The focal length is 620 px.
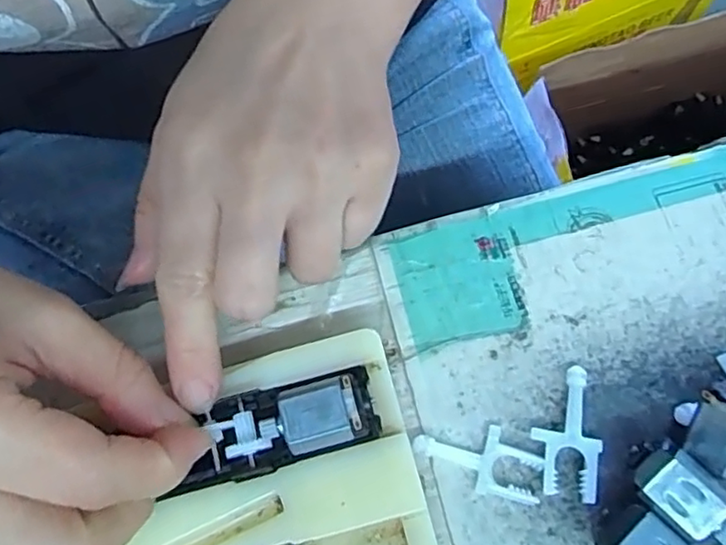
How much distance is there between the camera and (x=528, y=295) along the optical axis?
0.711 feet

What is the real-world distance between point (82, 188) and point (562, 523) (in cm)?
24.2

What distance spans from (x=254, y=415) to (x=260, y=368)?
0.015 m

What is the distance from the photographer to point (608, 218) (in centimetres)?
22.3

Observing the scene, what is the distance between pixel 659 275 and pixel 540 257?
0.041m

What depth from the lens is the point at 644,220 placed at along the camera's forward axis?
22.3 centimetres

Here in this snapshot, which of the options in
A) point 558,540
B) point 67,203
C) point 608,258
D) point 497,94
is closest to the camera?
point 558,540

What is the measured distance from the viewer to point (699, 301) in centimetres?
21.1

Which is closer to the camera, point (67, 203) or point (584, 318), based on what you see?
point (584, 318)

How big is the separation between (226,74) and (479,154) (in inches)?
8.15

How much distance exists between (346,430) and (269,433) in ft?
0.081

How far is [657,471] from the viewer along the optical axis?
180mm

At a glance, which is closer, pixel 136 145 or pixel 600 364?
pixel 600 364

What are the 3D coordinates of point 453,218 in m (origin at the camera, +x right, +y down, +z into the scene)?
(0.033, -0.020, 0.227)

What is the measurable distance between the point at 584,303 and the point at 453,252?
1.90 inches

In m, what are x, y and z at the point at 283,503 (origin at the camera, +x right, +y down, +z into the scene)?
(-0.023, 0.068, 0.183)

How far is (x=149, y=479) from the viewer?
0.157m

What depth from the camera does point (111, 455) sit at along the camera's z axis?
0.497 ft

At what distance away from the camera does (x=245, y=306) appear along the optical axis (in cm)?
17.7

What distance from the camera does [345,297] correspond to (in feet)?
0.731

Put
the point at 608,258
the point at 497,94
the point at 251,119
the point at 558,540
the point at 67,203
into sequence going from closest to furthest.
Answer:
the point at 251,119
the point at 558,540
the point at 608,258
the point at 67,203
the point at 497,94

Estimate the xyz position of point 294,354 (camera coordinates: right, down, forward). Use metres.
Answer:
(-0.022, 0.026, 0.198)
